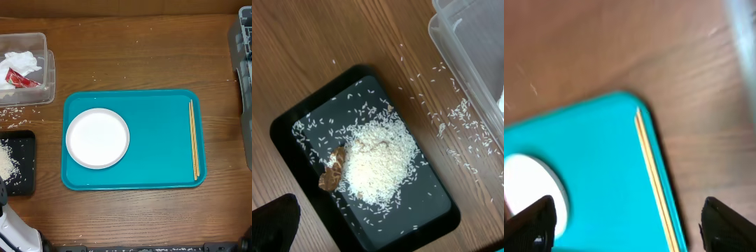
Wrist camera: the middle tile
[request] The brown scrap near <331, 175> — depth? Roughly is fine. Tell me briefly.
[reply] About 14 in from the camera.
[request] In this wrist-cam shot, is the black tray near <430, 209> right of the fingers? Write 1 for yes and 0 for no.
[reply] 1
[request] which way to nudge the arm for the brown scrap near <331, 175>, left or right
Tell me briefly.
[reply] Hmm, left.
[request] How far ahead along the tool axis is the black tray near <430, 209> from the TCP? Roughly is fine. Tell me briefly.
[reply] 8 in more.
